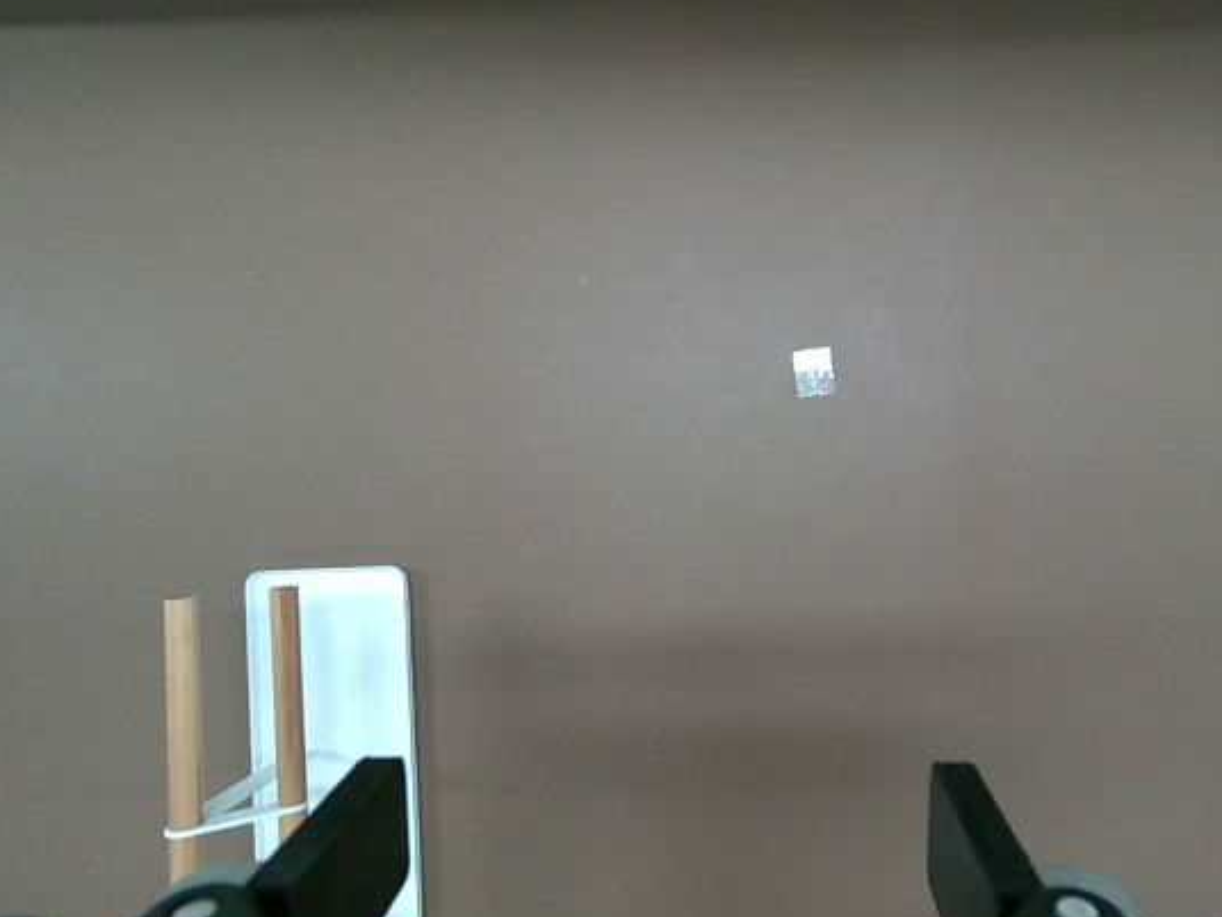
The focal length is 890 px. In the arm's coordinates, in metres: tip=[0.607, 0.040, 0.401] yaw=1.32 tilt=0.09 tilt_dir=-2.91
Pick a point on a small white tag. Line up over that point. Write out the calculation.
Small white tag: pixel (817, 372)
Spot straight below the gripper: (741, 537)
Offset right in the image ≈ 0.051 m
Offset up in the image ≈ 0.106 m
Image right, in the arm's axes = (cos(yaw), sin(yaw)) = (cos(1.32), sin(1.32)) = (0.248, 0.969)
Image up, in the arm's axes = (-sin(yaw), cos(yaw)) = (-0.969, 0.248)
Move = offset right × image right + offset up × image up = 0.051 × (0.248, 0.969) + 0.106 × (-0.969, 0.248) = (-0.090, 0.076) m
Target = tip + move = (0.607, 0.040) + (-0.090, 0.076) = (0.517, 0.116) m
Distance to move = √((-0.090)² + 0.076²) = 0.118 m
Lined up before moving (within 0.02 m)? 0.118 ≥ 0.02, so no
